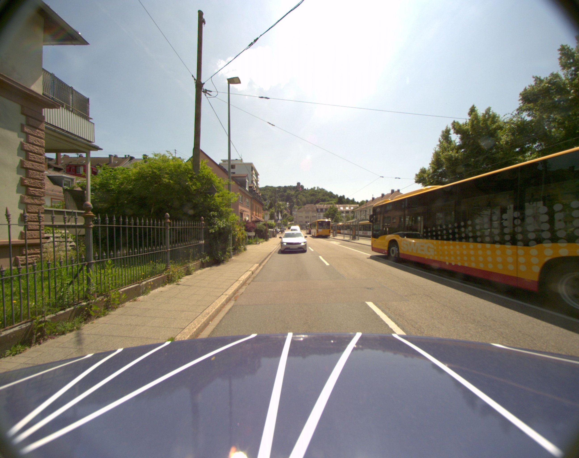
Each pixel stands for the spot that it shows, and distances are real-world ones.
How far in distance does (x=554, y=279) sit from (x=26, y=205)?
11.9 metres

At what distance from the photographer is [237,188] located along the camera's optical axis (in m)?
28.9

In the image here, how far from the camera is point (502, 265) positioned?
173 inches

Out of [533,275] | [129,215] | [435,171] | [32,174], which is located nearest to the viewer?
[533,275]

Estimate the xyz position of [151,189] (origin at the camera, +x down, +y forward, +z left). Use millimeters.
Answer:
(-1561, 7686, 5278)

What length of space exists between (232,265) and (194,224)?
2316 mm

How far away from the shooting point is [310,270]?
828 cm

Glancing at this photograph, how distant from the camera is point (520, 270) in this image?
4025mm

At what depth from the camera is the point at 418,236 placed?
10.6 m

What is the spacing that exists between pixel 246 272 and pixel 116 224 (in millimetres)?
6249

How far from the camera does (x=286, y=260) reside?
11.0 metres

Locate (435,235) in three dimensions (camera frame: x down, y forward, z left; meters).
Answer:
(0.18, 8.67, -6.20)

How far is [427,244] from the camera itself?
6809 millimetres

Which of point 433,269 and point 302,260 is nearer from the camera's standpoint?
point 433,269

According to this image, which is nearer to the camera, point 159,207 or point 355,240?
point 159,207

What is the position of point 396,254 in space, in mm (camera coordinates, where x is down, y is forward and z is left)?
(1027, 8918, -4642)

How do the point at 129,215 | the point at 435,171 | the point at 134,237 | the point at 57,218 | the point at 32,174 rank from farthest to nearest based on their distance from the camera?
the point at 435,171 > the point at 134,237 > the point at 129,215 > the point at 57,218 > the point at 32,174

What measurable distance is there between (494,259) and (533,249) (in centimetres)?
81

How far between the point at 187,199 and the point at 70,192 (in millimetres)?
4978

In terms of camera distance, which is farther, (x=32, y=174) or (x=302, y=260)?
(x=302, y=260)

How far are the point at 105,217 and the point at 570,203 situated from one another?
15438 mm

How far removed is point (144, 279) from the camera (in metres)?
4.99

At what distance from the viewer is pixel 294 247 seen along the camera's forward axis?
13.8 meters
